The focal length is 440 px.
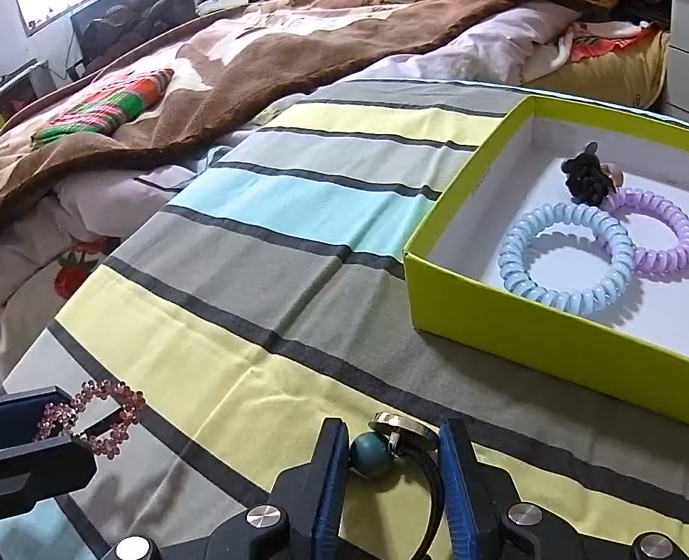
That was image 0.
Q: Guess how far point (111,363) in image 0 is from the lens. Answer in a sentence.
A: Point (111,363) in image 0 has a depth from the camera of 17.8 cm.
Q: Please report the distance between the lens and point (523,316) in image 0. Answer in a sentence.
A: Point (523,316) in image 0 sits 11.4 cm from the camera.
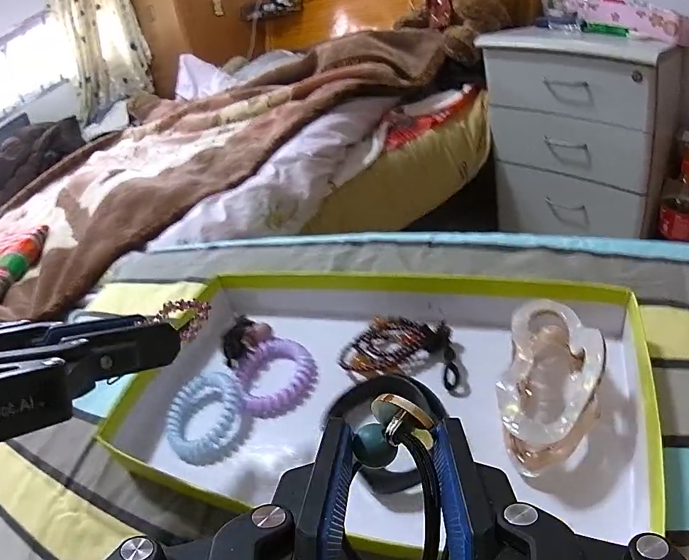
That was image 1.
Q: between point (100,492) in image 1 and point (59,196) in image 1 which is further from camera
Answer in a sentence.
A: Of point (100,492) in image 1 and point (59,196) in image 1, the camera is farther from point (59,196) in image 1.
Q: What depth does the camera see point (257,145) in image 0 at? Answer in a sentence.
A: The z-distance from the camera to point (257,145) in image 0 is 30.1 cm.
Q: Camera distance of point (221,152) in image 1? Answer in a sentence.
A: From where the picture was taken, point (221,152) in image 1 is about 92.4 cm away.
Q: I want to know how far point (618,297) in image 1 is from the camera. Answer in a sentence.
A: Point (618,297) in image 1 is at a depth of 20.4 cm.
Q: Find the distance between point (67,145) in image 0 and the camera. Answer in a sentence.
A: The depth of point (67,145) in image 0 is 47.1 cm.
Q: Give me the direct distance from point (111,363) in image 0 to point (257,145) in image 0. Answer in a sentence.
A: The segment joining point (111,363) in image 0 and point (257,145) in image 0 has a length of 18.6 cm.
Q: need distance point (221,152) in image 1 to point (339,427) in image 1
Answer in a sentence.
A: In the real scene, point (221,152) in image 1 and point (339,427) in image 1 are separated by 91.8 cm, point to point.
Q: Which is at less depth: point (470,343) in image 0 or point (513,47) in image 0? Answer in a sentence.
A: Between point (470,343) in image 0 and point (513,47) in image 0, the one that comes first in depth is point (470,343) in image 0.
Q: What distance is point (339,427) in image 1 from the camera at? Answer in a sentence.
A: Along the camera's viewing axis, point (339,427) in image 1 is 11.1 cm out.
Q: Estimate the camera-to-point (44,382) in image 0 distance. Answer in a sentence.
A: Point (44,382) in image 0 appears at a camera distance of 18.2 cm.
